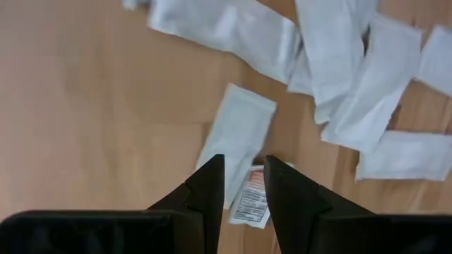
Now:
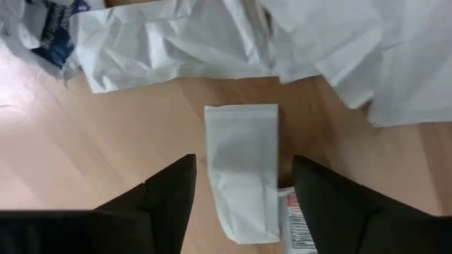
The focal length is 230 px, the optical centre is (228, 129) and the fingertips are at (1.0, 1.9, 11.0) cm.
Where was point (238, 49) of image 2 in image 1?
[274, 55]
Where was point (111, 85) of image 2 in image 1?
[175, 30]
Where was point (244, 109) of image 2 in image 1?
[255, 97]
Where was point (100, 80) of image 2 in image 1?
[167, 20]
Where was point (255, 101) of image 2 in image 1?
[264, 95]
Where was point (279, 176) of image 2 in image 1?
[257, 155]
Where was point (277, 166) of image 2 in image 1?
[260, 146]
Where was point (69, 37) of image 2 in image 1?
out of view
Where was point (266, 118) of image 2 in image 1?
[266, 109]
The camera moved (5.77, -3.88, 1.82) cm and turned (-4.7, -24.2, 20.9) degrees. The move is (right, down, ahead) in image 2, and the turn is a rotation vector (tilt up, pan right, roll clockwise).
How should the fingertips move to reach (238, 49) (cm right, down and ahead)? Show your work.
Match in image 1: (274, 55)
Lens distortion: small
With the camera's turn undone = (274, 55) rotated by (4.7, 24.2, -20.9) degrees = (350, -15)
Shift in x = 350 - 238 = 112 px
Pixels from centre = 350 - 228 = 122 px
Depth = (focal length * move right - pixels from centre * move ahead) / shift = (230 * 5.77 - 122 * 1.82) / 112 = (1327.1 - 222.04) / 112 = 1105.06 / 112 = 9.9 cm
Right of the camera = (x - centre x) * depth / focal length = (238 - 228) * 9.9 / 230 = 0.4 cm
Down from the camera = (y - centre y) * depth / focal length = (49 - 129) * 9.9 / 230 = -3.4 cm
From the fingertips = (right, down, depth) - fingertips = (0.4, -3.4, 9.9) - (1.0, 1.9, 11.0) = (-0.6, -5.3, -1.1) cm
Between the fingers? no
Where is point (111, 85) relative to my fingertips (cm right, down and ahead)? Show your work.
Match in image 1: (175, 30)
Lens distortion: small
With the camera's turn undone = (175, 30) rotated by (4.7, 24.2, -20.9) degrees = (236, 20)
Shift in x = 236 - 111 = 125 px
Pixels from centre = 236 - 228 = 8 px
Depth = (focal length * move right - pixels from centre * move ahead) / shift = (230 * 5.77 - 8 * 1.82) / 125 = (1327.1 - 14.56) / 125 = 1312.54 / 125 = 10.5 cm
Right of the camera = (x - centre x) * depth / focal length = (111 - 228) * 10.5 / 230 = -5.3 cm
Down from the camera = (y - centre y) * depth / focal length = (85 - 129) * 10.5 / 230 = -2.0 cm
From the fingertips = (right, down, depth) - fingertips = (-5.3, -2.0, 10.5) - (1.0, 1.9, 11.0) = (-6.3, -3.9, -0.5) cm
Between the fingers? no
